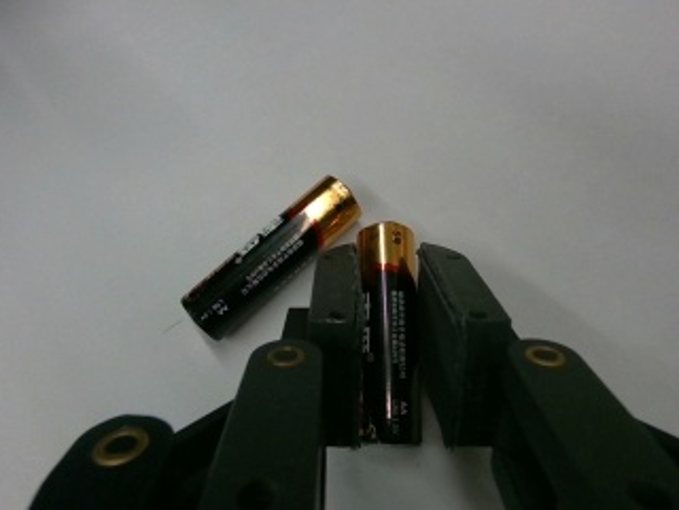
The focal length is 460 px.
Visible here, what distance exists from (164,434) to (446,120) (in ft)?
0.36

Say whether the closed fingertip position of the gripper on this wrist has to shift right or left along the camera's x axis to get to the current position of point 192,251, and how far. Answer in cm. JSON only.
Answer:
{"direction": "left", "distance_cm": 5.2}

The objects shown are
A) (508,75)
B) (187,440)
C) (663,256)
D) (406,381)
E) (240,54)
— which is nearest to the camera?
(187,440)

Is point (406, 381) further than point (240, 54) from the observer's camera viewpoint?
No

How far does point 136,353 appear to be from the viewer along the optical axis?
0.12 m

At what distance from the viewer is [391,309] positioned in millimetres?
88

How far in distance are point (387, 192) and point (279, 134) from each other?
40 millimetres

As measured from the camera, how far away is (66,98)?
167 millimetres

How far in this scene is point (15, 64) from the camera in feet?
0.59

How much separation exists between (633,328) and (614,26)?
0.314ft

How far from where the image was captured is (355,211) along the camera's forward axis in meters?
0.11

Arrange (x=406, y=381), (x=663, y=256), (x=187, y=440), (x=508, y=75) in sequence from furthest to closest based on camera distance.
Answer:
(x=508, y=75)
(x=663, y=256)
(x=406, y=381)
(x=187, y=440)

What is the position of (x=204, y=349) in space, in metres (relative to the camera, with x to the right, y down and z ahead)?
(-0.034, 0.024, 0.116)

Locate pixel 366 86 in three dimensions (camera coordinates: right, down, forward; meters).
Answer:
(0.008, -0.053, 0.145)

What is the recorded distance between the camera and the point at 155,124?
6.02 inches

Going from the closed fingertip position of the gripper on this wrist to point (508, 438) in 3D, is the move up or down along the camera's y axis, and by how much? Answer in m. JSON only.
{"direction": "down", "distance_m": 0.021}

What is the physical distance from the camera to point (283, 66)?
0.15 meters

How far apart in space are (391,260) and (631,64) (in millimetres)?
101

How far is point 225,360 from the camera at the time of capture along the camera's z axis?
0.374 feet

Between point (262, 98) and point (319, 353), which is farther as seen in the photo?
point (262, 98)

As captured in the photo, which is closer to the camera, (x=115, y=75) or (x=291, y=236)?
(x=291, y=236)

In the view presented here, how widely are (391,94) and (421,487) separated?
0.11m

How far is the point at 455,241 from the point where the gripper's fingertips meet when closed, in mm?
21

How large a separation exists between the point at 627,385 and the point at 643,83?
86 millimetres

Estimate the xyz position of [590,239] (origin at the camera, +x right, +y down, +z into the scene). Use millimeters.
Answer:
(61, -4, 111)

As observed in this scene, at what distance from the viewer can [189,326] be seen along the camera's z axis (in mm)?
119

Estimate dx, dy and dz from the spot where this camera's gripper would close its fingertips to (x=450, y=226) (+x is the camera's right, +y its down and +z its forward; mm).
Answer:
(18, -14, 7)
